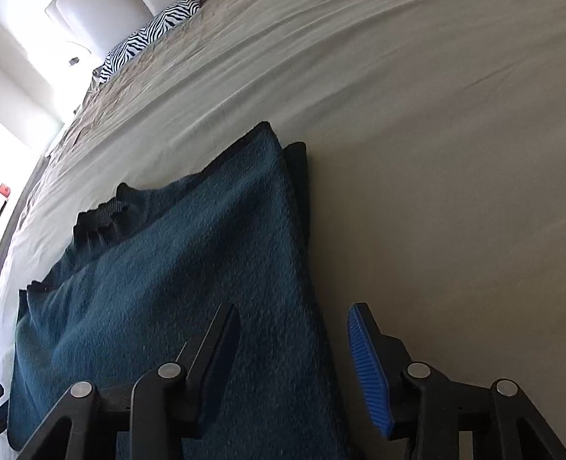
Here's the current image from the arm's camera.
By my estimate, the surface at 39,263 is 44.4 centimeters from the camera.
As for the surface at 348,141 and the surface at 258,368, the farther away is the surface at 348,141.
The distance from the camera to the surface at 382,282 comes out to 16.0 centimeters.
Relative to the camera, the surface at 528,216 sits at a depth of 13.3 centimeters.
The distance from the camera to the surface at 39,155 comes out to 181.0 centimeters.
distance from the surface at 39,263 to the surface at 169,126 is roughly 36.5 centimeters
